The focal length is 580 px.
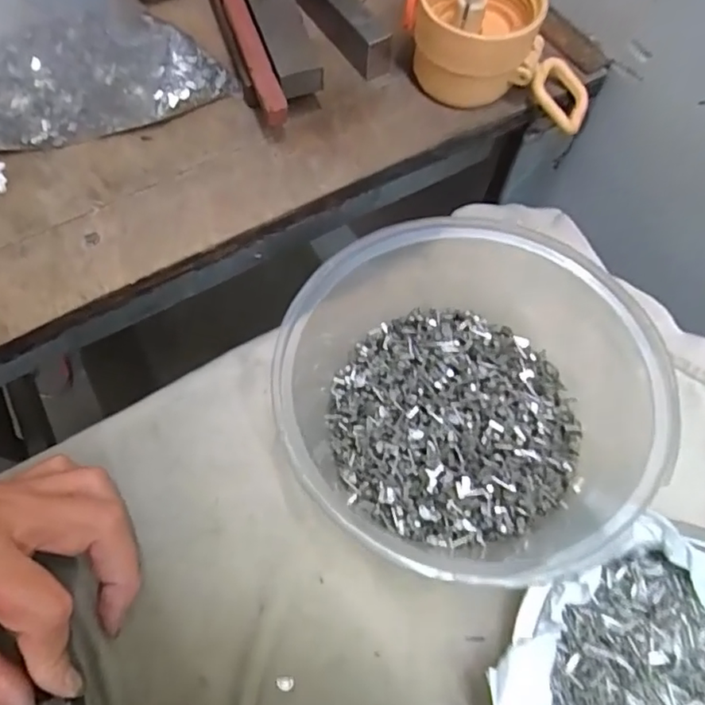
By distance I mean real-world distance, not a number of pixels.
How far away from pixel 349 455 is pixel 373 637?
2.94 inches

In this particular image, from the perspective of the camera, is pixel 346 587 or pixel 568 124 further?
pixel 568 124

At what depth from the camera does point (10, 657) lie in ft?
0.709

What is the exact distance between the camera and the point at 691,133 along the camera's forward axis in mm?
388

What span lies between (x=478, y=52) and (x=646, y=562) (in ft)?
0.824

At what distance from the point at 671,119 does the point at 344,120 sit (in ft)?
0.696

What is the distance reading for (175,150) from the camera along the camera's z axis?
0.314m

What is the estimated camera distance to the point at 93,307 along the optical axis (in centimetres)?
27.9

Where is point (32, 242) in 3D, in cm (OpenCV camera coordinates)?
(-16.3, -5.6, 28.7)

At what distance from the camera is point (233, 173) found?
31.1 centimetres

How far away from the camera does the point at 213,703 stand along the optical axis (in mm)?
223

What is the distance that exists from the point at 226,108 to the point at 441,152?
0.411 ft

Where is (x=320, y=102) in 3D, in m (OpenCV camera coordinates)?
(-0.018, -0.141, 0.325)

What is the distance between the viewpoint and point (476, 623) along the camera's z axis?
24.5 centimetres

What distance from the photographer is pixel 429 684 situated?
23.3cm

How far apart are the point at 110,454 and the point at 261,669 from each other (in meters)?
0.118

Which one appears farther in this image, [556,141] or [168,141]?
[556,141]

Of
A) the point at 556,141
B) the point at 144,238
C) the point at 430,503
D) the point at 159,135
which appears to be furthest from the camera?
the point at 556,141

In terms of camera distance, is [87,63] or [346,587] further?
[87,63]

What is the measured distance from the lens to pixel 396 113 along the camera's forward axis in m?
0.335

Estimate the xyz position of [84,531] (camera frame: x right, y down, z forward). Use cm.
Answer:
(-10.4, 6.9, 21.9)

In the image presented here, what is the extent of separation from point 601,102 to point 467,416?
24.0cm

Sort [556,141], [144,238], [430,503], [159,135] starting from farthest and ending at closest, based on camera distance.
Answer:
[556,141] → [159,135] → [144,238] → [430,503]
